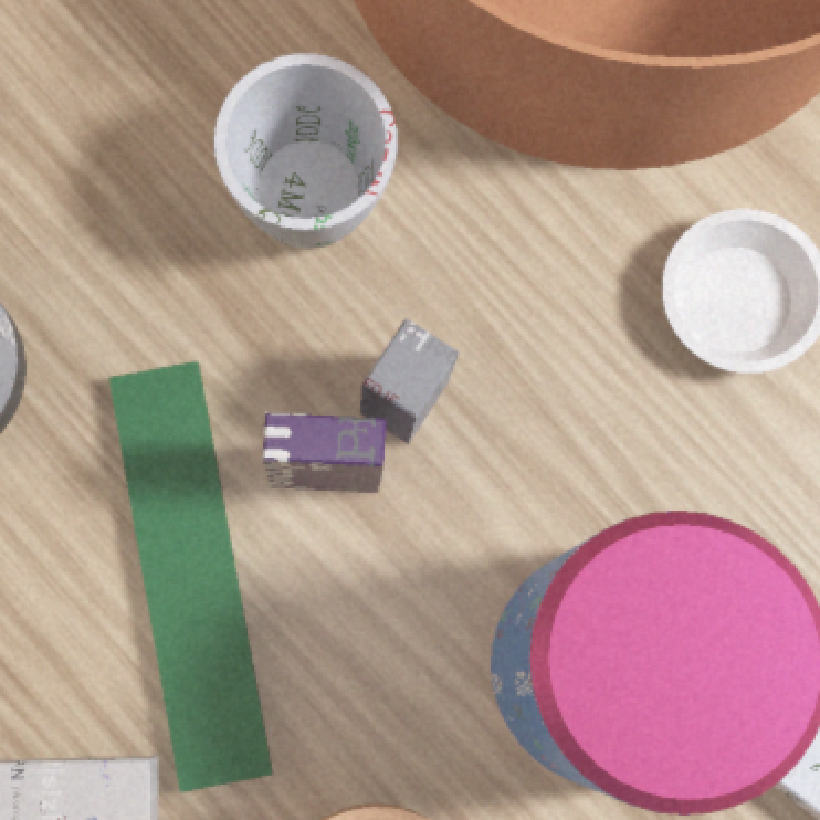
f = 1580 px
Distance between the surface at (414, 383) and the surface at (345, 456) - 3.2 centimetres
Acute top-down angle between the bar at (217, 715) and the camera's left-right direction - 79°
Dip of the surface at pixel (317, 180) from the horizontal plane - 0°
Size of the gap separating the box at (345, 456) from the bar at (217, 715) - 1.5 centimetres
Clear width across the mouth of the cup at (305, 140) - 4.7 centimetres
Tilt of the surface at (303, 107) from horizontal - 80°
